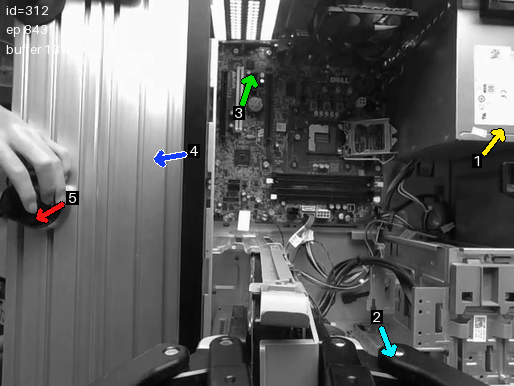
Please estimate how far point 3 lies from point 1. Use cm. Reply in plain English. I'd say 29.3 cm.
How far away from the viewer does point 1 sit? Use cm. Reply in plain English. I'd say 30.8 cm.
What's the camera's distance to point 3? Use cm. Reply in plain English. Depth: 43.1 cm.
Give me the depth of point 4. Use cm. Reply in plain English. I'd say 44.4 cm.
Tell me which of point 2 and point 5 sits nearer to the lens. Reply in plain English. Point 2 is closer.
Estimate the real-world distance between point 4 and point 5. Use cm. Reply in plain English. roughly 16.3 cm
